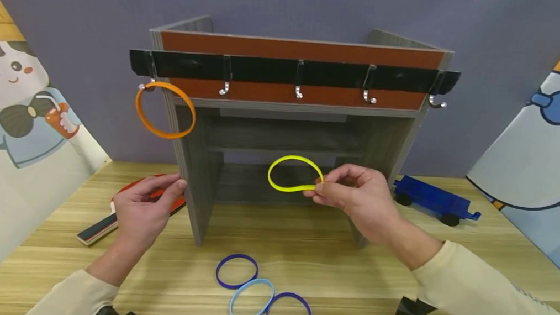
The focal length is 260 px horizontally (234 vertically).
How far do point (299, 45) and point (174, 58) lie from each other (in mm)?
134

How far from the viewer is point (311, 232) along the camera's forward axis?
52.9cm

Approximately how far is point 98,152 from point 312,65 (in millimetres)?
642

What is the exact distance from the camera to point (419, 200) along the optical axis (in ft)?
2.01

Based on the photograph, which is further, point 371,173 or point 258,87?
point 371,173

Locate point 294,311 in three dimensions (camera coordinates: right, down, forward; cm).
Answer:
(2.3, 25.9, 39.9)

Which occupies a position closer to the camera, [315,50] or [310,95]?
[315,50]

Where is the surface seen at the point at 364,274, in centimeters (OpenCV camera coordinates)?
(15.0, 23.0, 46.1)

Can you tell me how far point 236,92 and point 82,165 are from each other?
55.0cm

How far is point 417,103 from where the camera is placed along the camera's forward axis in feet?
1.02

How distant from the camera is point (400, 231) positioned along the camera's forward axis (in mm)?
290

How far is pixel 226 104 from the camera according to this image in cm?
30.2

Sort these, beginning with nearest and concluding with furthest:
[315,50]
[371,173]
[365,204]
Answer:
[315,50]
[365,204]
[371,173]

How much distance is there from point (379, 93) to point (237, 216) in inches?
15.71

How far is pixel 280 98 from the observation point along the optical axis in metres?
0.30

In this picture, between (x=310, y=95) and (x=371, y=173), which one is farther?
(x=371, y=173)

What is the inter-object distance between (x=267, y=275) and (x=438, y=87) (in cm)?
40.2

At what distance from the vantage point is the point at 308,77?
11.38 inches

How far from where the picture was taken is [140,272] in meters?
0.44

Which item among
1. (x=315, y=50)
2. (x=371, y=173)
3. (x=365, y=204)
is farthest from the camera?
(x=371, y=173)

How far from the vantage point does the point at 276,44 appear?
0.26 m

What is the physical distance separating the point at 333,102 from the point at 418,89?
0.10 metres

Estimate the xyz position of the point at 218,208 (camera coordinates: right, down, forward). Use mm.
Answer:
(-134, 125, 572)
